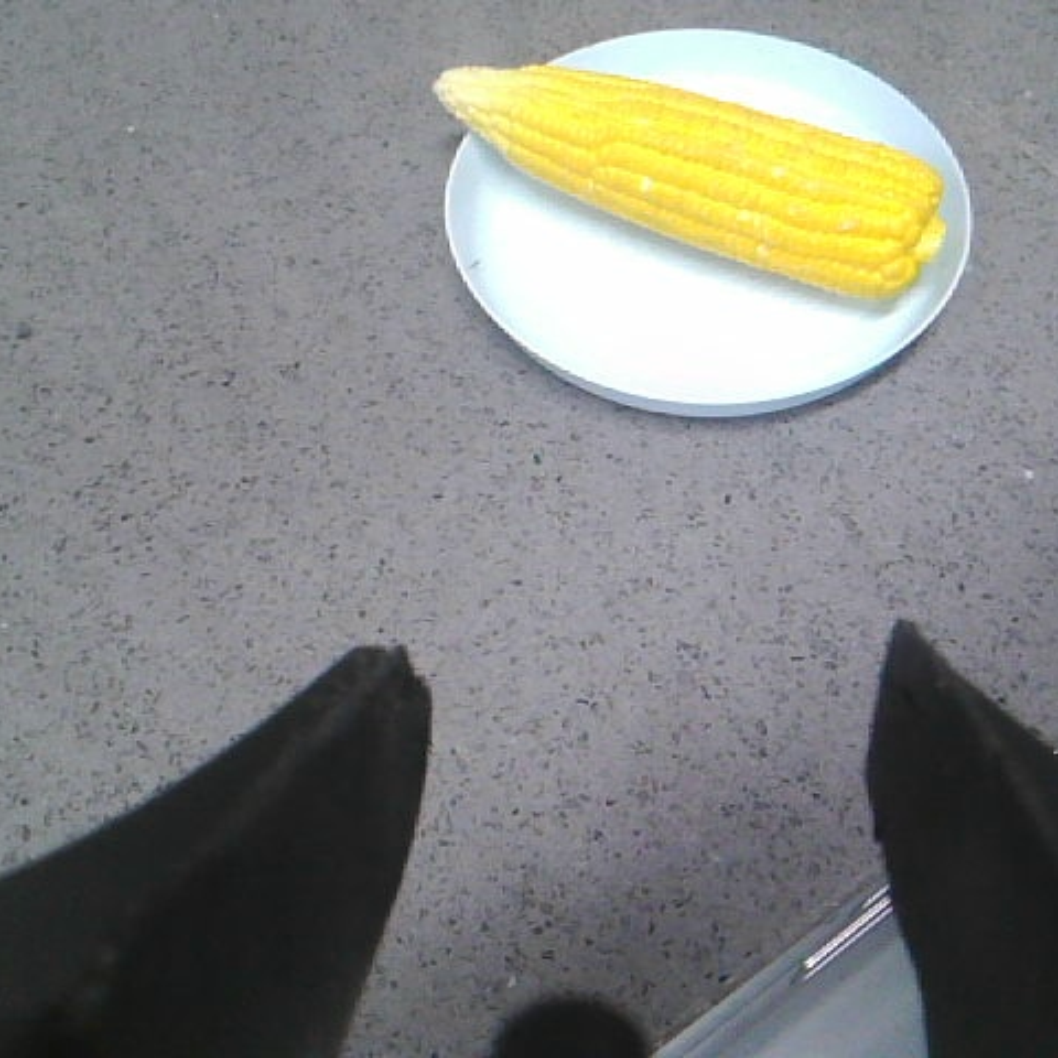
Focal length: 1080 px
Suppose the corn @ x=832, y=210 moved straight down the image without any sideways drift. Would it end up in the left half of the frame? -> No
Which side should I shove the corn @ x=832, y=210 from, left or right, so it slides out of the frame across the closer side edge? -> Left
